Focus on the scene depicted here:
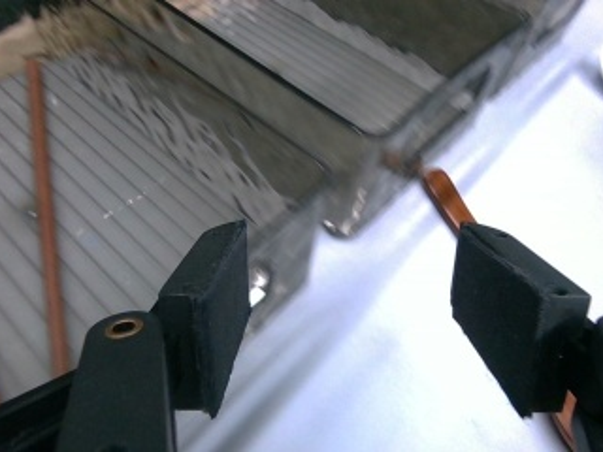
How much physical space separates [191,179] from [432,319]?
150 mm

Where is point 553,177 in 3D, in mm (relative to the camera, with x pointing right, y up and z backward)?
(166, 32, -262)

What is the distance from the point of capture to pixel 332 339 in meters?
0.191

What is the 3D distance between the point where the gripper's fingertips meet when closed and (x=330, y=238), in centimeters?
10.8

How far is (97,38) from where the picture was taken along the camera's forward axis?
22.0 centimetres

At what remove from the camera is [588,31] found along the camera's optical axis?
373 millimetres

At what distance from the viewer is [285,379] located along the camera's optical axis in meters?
0.179

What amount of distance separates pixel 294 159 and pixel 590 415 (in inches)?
4.71

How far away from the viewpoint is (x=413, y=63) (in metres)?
0.306

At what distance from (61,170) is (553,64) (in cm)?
37.9

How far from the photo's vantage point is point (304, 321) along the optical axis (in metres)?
0.195

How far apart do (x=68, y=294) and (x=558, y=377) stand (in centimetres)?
19.5

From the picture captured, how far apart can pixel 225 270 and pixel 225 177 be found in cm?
13.3

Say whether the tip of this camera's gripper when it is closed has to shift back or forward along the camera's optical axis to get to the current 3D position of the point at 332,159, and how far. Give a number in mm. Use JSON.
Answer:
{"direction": "forward", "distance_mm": 67}

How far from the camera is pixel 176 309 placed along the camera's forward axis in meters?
0.072

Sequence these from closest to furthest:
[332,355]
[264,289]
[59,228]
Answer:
1. [264,289]
2. [332,355]
3. [59,228]

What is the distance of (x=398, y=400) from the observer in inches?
6.99

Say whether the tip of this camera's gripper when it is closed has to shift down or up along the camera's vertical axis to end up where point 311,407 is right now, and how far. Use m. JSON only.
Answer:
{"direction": "down", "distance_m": 0.070}

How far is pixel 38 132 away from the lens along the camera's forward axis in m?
0.243

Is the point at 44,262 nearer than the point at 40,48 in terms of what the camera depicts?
Yes

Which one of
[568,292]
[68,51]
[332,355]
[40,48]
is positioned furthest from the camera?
[40,48]

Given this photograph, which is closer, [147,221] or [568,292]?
[568,292]

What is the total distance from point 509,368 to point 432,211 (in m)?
0.168

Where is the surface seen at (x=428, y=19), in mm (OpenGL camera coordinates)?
(89, 145, -282)

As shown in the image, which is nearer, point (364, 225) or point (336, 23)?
point (364, 225)

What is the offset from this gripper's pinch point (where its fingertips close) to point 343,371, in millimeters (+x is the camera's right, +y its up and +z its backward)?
(5, -58, -70)

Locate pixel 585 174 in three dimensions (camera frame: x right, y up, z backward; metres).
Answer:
(0.191, 0.035, -0.267)
